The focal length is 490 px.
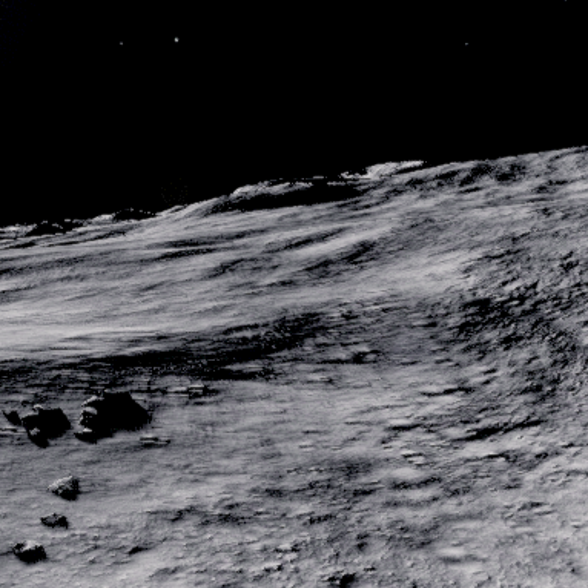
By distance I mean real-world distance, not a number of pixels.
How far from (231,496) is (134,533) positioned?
282 centimetres

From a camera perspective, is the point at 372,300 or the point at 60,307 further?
the point at 60,307

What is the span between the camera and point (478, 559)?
10548 millimetres

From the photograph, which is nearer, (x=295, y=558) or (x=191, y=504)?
(x=295, y=558)

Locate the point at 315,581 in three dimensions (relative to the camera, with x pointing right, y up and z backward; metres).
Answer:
(0.37, -5.28, -9.48)

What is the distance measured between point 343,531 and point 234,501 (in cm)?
287

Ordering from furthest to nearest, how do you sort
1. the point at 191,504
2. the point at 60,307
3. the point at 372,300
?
the point at 60,307 > the point at 372,300 > the point at 191,504

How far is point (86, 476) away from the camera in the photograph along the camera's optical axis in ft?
43.4

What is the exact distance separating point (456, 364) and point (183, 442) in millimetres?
16182

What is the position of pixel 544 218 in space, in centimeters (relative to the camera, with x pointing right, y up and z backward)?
(3539, 1080, -7056)

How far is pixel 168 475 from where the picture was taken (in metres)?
13.9

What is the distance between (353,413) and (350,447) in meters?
3.34

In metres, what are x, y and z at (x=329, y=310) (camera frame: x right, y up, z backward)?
(2.70, -1.26, -38.90)

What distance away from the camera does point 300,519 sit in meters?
11.9

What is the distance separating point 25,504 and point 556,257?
51.0 meters

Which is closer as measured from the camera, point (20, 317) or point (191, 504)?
point (191, 504)

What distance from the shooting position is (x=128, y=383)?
22.1m

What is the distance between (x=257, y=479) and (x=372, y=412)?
7.61 m

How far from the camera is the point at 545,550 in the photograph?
11.1 meters

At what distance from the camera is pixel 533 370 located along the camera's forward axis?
2517cm

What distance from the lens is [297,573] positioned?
9.70m

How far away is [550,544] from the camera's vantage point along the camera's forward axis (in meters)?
11.4

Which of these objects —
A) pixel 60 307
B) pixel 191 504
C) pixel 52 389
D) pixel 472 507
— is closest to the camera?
pixel 191 504
